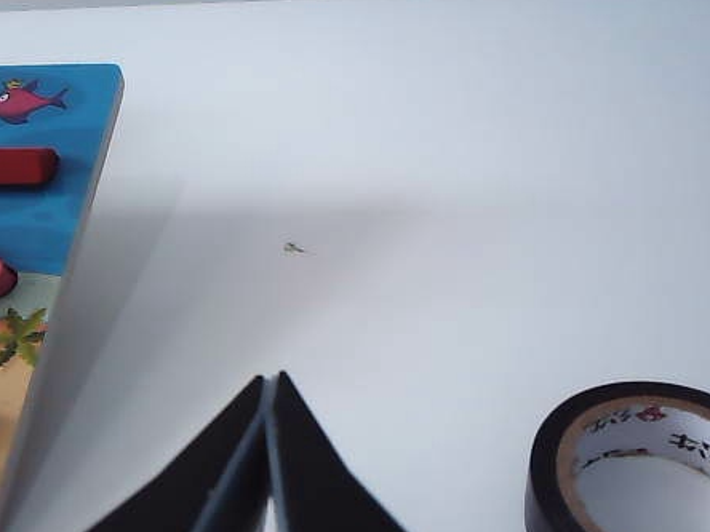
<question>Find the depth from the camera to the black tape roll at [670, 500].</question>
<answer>0.197 m.</answer>
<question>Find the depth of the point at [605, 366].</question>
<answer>0.237 m.</answer>
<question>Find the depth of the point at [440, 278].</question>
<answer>0.274 m.</answer>
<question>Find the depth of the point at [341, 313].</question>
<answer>0.260 m.</answer>
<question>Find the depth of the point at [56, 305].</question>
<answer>0.221 m.</answer>
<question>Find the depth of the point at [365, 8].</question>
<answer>0.515 m.</answer>
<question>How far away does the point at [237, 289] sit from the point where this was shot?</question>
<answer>0.272 m.</answer>
